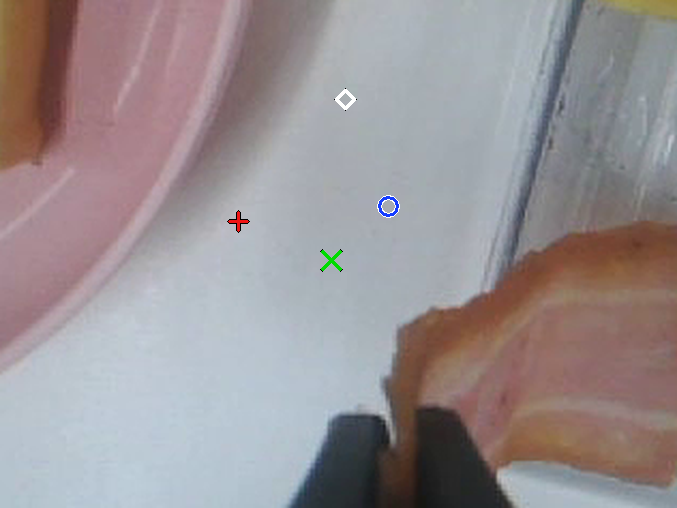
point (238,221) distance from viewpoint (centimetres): 22.2
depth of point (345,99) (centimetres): 21.6
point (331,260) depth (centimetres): 22.2
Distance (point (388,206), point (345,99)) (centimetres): 1.9
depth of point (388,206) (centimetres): 21.9
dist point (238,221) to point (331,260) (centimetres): 1.7
